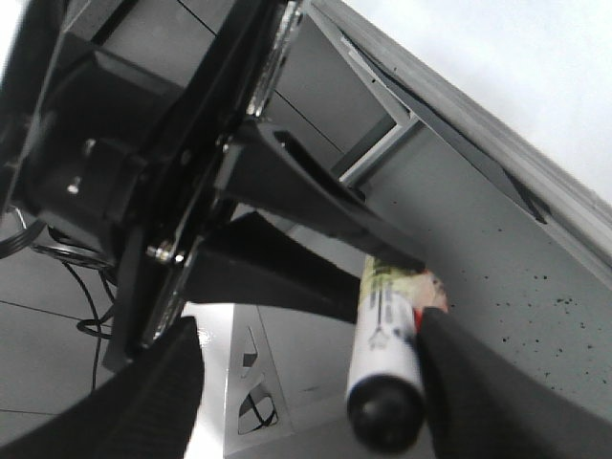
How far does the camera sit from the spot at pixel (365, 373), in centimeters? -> The camera is 9.6 cm from the spot at pixel (365, 373).
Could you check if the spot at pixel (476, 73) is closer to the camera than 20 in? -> Yes.
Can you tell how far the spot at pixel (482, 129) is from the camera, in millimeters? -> It's 267 mm away.
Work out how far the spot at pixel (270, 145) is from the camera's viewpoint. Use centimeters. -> It's roughly 14.3 cm from the lens.
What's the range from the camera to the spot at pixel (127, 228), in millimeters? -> Depth: 144 mm.
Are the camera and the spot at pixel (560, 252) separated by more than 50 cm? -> Yes.
